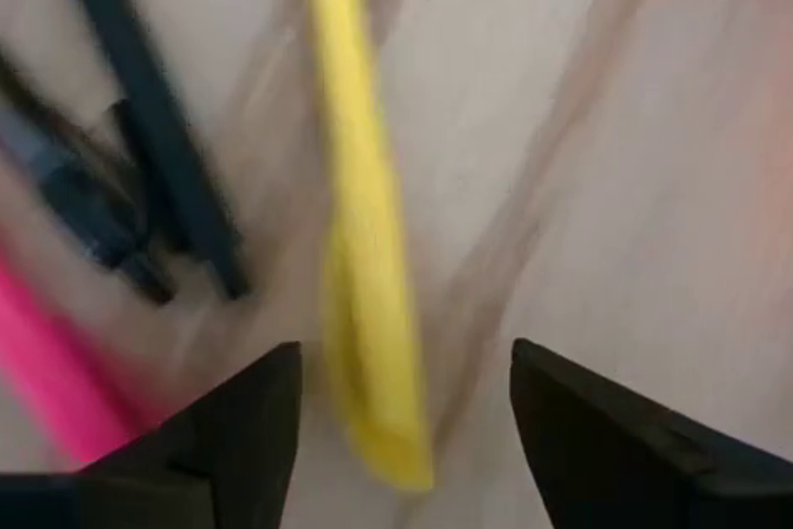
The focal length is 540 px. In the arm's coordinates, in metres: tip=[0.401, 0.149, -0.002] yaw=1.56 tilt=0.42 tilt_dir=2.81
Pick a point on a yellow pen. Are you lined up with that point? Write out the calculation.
Yellow pen: pixel (358, 232)
Spot straight below the gripper: (404, 360)
Offset right in the image ~ -0.011 m
Offset up in the image ~ 0.025 m
Image right, in the arm's axes = (cos(yaw), sin(yaw)) = (cos(1.56), sin(1.56)) = (0.011, 1.000)
Image up, in the arm's axes = (-sin(yaw), cos(yaw)) = (-1.000, 0.011)
Move = offset right * image right + offset up * image up = -0.011 * (0.011, 1.000) + 0.025 * (-1.000, 0.011) = (-0.025, -0.011) m
Goal = tip + move = (0.401, 0.149) + (-0.025, -0.011) = (0.376, 0.138) m
Length of the move = sqrt((-0.025)**2 + (-0.011)**2) = 0.027 m
Lined up (within 0.02 m)? 0.027 >= 0.02, so no
